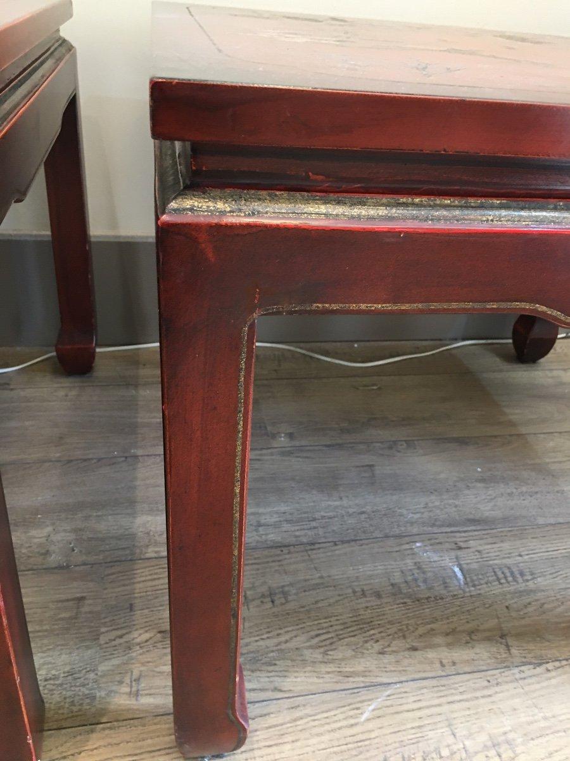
### Width of the curved foot located at [532, 338] greater than 0.02 m?
Yes

### depth of the curved foot located at [532, 338]
No need to be exact.
1.20 m

